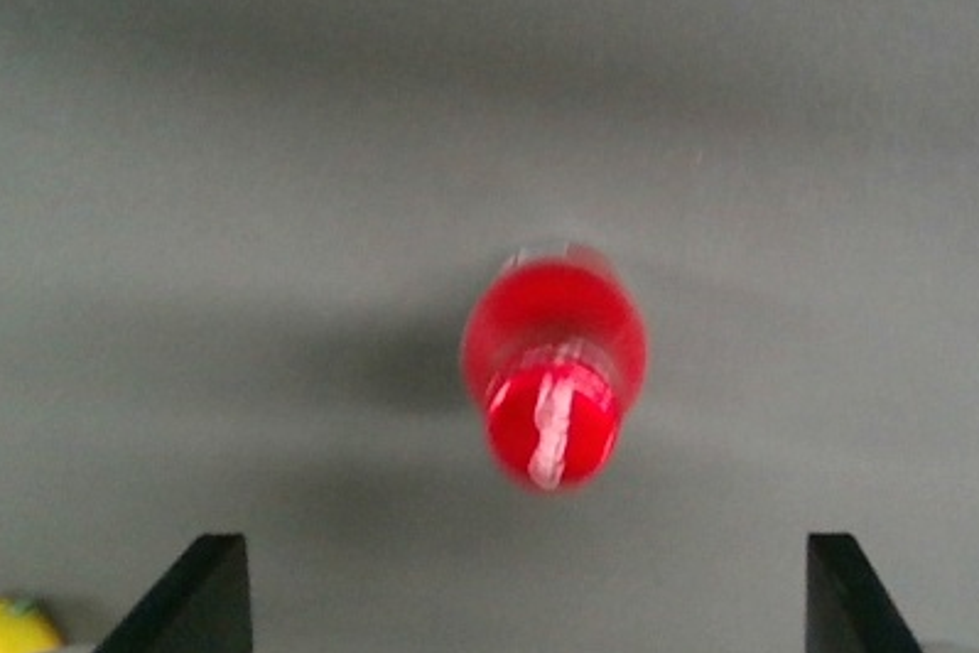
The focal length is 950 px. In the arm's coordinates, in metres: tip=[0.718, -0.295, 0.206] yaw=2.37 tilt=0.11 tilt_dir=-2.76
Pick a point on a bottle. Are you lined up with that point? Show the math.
Bottle: pixel (568, 398)
Where the gripper would land: (522, 457)
Offset right in the image: about 0.011 m
Offset up in the image: about 0.013 m
Image right, in the arm's axes = (cos(yaw), sin(yaw)) = (cos(2.37), sin(2.37)) = (-0.717, 0.697)
Image up, in the arm's axes = (-sin(yaw), cos(yaw)) = (-0.697, -0.717)
Move = offset right * image right + offset up * image up = 0.011 * (-0.717, 0.697) + 0.013 * (-0.697, -0.717) = (-0.017, -0.002) m
Target = tip + move = (0.718, -0.295) + (-0.017, -0.002) = (0.701, -0.297) m
Length of the move = sqrt((-0.017)^2 + (-0.002)^2) = 0.017 m
Lined up (within 0.02 m)? 0.017 < 0.02, so yes
